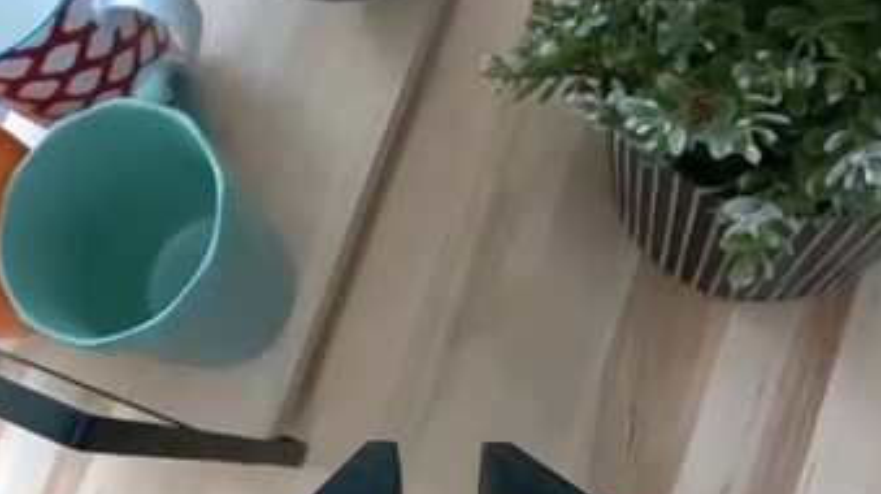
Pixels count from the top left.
1. Taking leftward in the camera view as positive, is the sideways position of the red-and-white patterned mug at (45, 19) minus that of the gripper positive or negative?
positive
2. If the red-and-white patterned mug at (45, 19) slid straight toward the gripper, which way would it move across this image, left or right?
right
3. Would a small move of the gripper to the camera's left take it farther from the teal-green mug at (144, 261)?
no
4. If only the left half of the picture were kept, would the teal-green mug at (144, 261) be cropped out?
no
